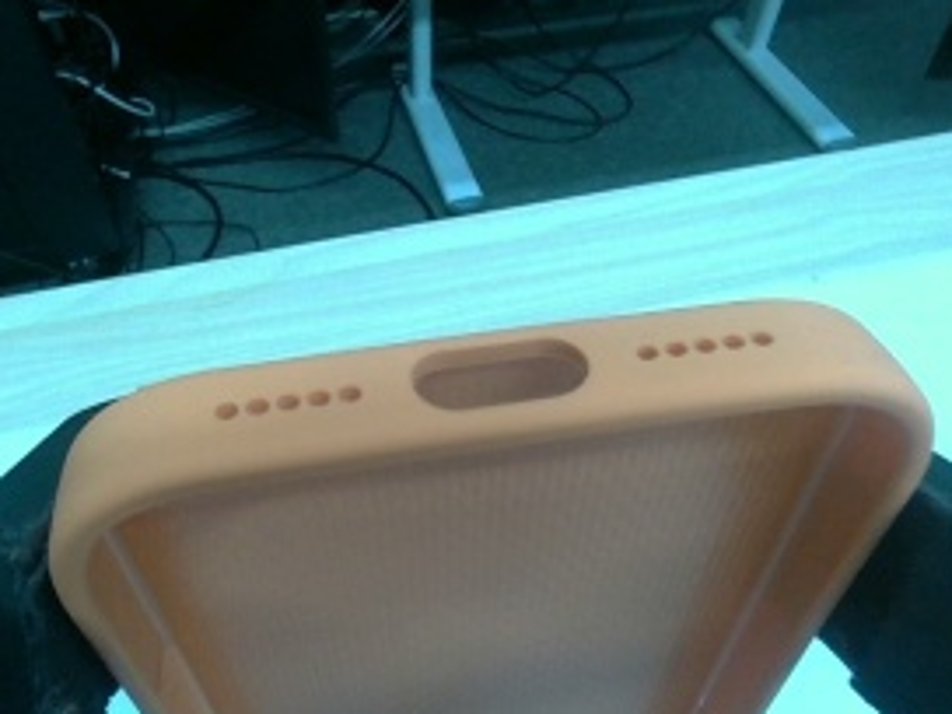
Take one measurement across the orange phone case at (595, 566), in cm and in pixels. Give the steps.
Real size ≈ 7.5 cm
Endpoints: (77, 621), (878, 537)
Apparent size = √((878 - 77)² + (621 - 537)²) = 805 px
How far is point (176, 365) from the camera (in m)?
0.317
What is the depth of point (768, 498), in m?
0.076
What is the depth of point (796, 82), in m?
1.597
